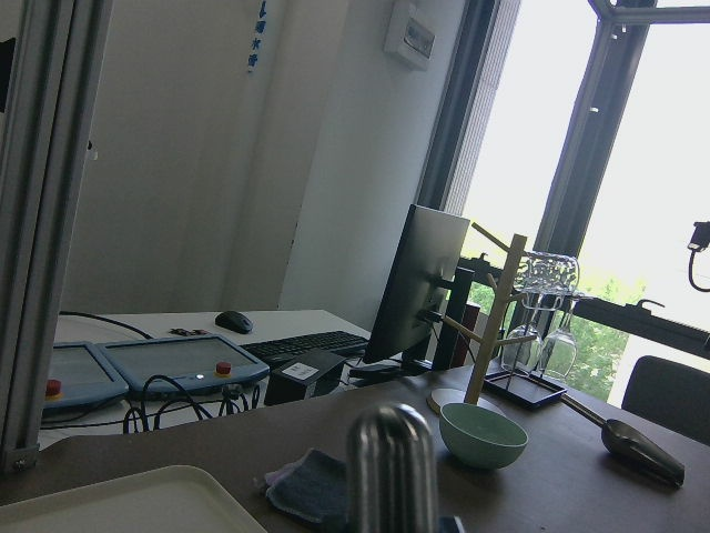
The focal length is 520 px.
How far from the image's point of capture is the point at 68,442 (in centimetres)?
55.9

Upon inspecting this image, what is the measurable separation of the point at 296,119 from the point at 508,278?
1.758 meters

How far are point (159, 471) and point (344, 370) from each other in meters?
0.791

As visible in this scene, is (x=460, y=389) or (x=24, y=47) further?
(x=460, y=389)

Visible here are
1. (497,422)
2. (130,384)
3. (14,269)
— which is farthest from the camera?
(130,384)

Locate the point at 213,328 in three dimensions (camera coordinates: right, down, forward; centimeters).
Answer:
(-38.3, 15.8, 139.4)

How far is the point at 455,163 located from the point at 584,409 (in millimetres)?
2282

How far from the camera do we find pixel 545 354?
1.177 metres

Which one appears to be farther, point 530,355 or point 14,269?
point 530,355

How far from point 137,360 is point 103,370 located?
90 millimetres

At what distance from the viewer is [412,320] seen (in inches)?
44.75

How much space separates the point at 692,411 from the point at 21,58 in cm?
227.0

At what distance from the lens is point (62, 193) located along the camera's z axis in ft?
1.533

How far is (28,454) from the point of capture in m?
0.502

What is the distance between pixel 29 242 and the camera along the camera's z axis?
453 mm

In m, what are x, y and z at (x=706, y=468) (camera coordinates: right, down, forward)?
(0.666, 0.377, 0.974)

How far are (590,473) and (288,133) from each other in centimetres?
199.4

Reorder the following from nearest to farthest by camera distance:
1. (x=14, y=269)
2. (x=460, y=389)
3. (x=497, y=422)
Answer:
(x=14, y=269) → (x=497, y=422) → (x=460, y=389)

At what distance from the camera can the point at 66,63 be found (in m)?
0.443

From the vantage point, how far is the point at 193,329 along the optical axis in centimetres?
135.0

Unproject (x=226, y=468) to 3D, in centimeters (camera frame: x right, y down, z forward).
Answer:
(-14.9, 22.9, 59.7)

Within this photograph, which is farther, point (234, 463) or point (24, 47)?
point (234, 463)

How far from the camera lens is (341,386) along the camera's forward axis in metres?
1.196
